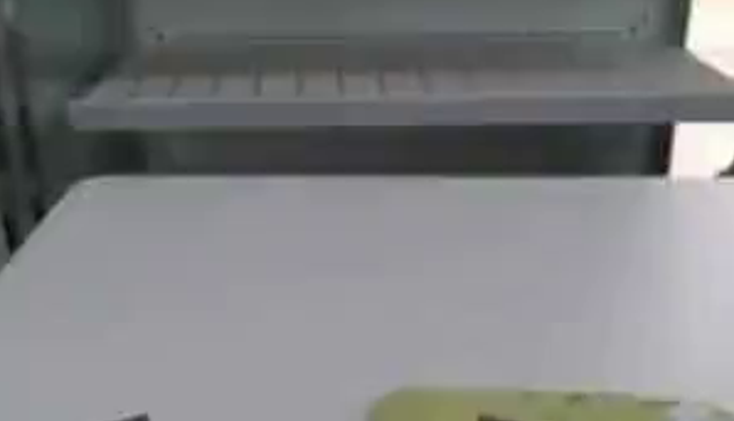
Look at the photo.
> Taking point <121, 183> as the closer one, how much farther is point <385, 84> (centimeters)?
53.8
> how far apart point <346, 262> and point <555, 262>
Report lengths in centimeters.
11.9
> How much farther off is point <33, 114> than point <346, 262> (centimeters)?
47.0
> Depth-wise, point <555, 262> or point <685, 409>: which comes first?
point <685, 409>
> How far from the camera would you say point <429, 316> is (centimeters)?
41.6
